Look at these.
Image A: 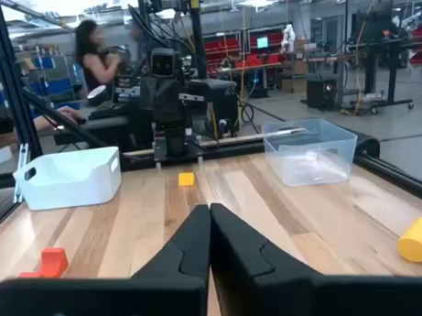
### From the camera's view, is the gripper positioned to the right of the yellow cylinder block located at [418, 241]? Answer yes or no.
No.

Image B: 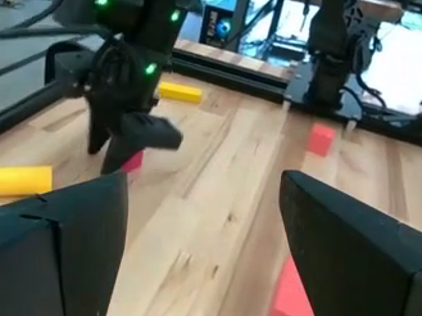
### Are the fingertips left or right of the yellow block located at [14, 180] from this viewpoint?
Right.

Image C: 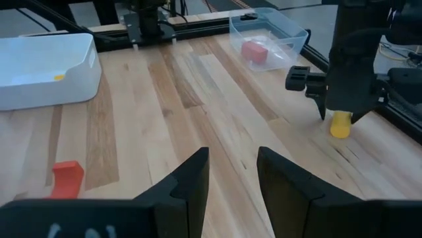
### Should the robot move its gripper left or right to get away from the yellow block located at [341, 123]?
Left.

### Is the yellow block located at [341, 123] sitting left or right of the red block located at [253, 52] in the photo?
Right.

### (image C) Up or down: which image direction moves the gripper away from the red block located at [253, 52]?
Down.

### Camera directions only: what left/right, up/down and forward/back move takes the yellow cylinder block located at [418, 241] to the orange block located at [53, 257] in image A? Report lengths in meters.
0.436 m left / 0.036 m down / 0.066 m forward.

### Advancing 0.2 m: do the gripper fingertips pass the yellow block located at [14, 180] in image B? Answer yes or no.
No.

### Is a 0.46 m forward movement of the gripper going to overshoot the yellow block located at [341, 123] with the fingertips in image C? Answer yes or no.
Yes.

